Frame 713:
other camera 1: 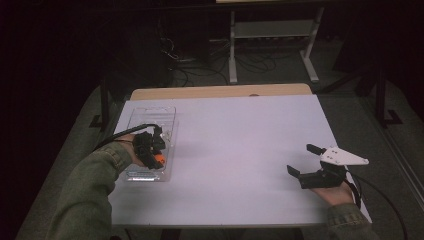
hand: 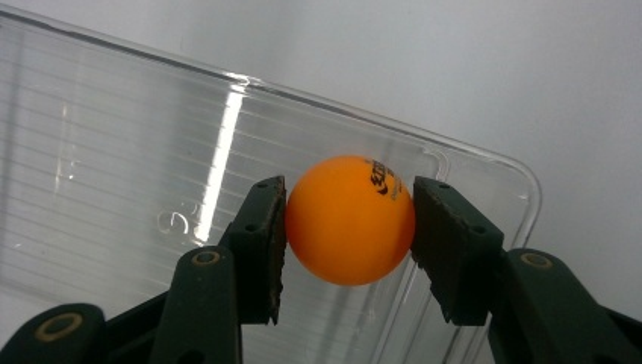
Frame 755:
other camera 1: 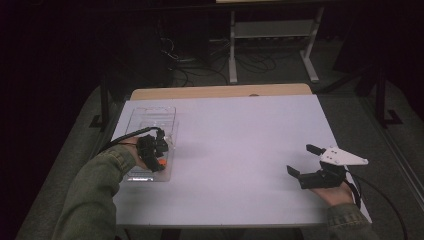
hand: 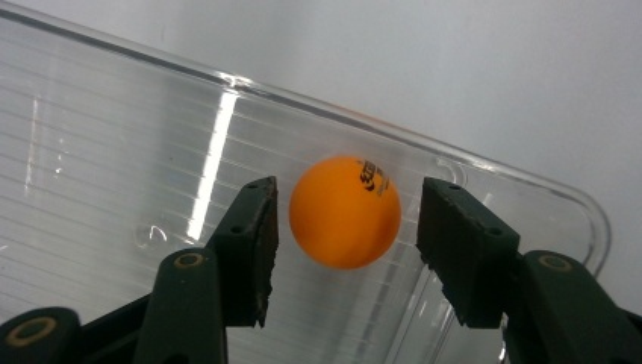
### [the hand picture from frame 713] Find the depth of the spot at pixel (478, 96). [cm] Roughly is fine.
16 centimetres

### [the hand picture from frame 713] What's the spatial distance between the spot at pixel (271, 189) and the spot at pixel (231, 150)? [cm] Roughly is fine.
9 centimetres

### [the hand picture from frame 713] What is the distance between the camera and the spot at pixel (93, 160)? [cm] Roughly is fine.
18 centimetres

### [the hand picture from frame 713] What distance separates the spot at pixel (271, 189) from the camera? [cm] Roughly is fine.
9 centimetres

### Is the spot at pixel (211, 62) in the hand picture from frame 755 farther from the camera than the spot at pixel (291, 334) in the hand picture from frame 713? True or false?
false

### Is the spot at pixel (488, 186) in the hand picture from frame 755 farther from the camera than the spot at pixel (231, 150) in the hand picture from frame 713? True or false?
false

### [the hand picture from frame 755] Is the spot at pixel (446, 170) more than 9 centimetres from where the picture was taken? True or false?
true

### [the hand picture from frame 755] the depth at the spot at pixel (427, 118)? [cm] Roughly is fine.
14 centimetres

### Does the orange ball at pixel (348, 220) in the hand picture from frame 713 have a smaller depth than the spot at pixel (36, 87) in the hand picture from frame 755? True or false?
true

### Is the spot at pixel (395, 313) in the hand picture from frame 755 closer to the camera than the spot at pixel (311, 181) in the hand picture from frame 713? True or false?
false

